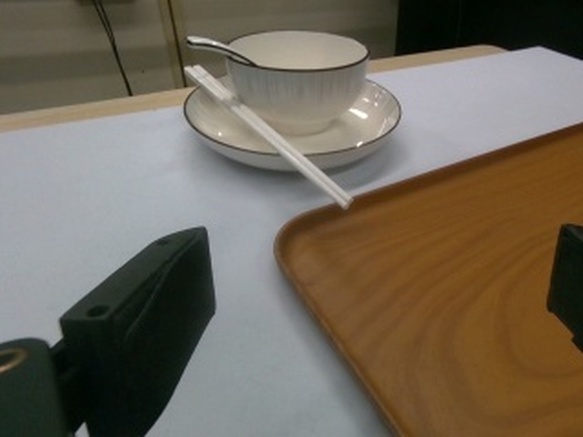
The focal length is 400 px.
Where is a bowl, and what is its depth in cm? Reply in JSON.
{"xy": [301, 86], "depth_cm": 28.3}
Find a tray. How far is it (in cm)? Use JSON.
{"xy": [416, 270], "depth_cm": 22.7}
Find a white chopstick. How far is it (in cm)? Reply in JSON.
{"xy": [195, 71], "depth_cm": 36.1}
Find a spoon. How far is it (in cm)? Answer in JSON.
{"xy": [199, 42], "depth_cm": 27.5}
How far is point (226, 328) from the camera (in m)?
0.20
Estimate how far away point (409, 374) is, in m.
0.18
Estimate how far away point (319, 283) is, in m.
0.22
